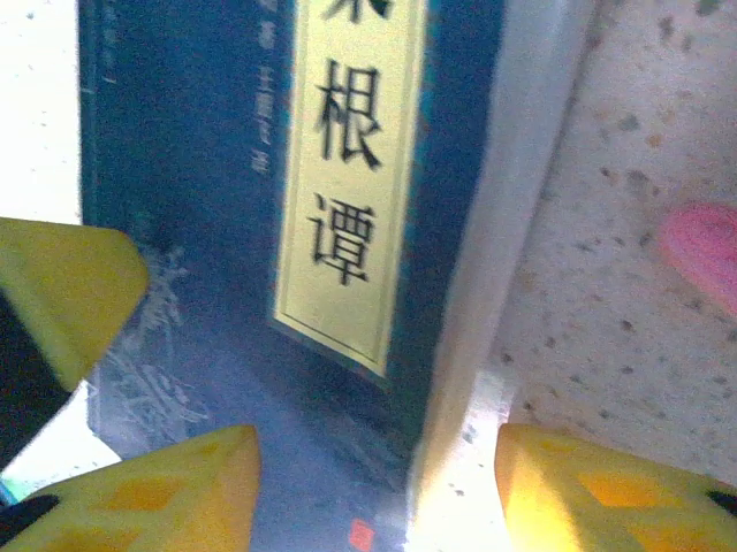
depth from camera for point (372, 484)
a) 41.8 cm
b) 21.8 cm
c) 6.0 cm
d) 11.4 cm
d)
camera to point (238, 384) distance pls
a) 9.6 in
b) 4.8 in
b)
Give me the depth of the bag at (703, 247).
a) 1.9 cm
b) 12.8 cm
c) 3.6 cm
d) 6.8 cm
d)
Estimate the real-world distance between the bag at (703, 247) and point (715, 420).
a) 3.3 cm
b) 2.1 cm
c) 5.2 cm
a)
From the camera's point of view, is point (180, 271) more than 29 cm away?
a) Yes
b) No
b)
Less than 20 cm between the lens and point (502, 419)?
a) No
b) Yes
b)
